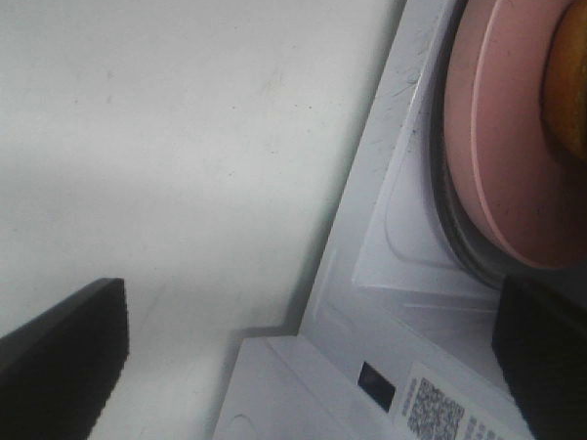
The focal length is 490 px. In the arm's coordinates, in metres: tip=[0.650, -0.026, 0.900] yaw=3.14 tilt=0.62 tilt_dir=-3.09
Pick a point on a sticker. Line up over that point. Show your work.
Sticker: at (436, 412)
Spot straight below the gripper: (136, 176)
Gap right in the image ≈ 0.045 m
Gap up in the image ≈ -0.050 m
Image right, in the arm's axes = (cos(yaw), sin(yaw)) = (cos(3.14), sin(3.14)) = (-1.000, 0.002)
Image up, in the arm's axes = (-sin(yaw), cos(yaw)) = (-0.002, -1.000)
Move = gap right × image right + gap up × image up = 0.045 × (-1.000, 0.002) + (-0.050) × (-0.002, -1.000) = (-0.045, 0.050) m
Target = tip + move = (0.650, -0.026) + (-0.045, 0.050) = (0.605, 0.024) m
Distance to move = √((-0.045)² + 0.050²) = 0.067 m
Lined up before moving (within 0.02 m)? 0.067 ≥ 0.02, so no
